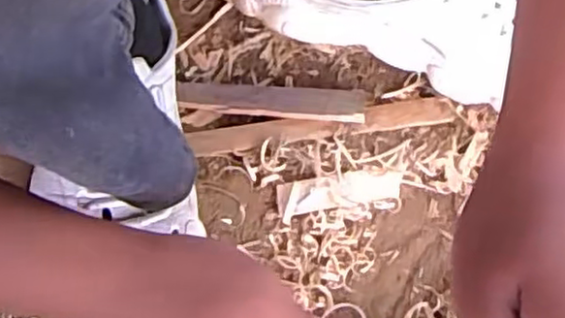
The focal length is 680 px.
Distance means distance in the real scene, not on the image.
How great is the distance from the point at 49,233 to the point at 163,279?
0.05m

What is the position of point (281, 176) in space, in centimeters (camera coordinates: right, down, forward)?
(-0.2, 1.4, 50.5)

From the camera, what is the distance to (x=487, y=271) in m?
0.27

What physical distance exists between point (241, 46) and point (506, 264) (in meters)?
0.32

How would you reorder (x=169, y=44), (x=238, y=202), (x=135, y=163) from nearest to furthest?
(x=135, y=163) < (x=169, y=44) < (x=238, y=202)

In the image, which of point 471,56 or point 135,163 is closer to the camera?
point 135,163

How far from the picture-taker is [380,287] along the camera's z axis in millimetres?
508

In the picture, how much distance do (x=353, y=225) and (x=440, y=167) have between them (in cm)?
7.7

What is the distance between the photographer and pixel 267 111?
1.680ft

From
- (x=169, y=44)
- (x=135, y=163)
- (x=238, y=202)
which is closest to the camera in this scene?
(x=135, y=163)

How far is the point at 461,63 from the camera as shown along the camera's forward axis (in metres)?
0.50

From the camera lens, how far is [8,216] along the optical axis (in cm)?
27.0

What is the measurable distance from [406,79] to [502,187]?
0.26 metres

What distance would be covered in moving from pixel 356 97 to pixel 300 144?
53 millimetres

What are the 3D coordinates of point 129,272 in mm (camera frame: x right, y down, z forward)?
(-64, 48, 280)

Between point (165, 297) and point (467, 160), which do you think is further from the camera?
point (467, 160)

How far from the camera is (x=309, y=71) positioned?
21.05 inches

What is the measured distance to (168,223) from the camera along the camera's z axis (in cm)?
43.5

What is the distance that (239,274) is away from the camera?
0.28 meters

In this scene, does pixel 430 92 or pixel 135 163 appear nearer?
pixel 135 163

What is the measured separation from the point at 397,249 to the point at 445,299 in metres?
0.05

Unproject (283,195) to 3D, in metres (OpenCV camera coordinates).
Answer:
(0.000, 0.027, 0.501)

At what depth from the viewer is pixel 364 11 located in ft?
1.53
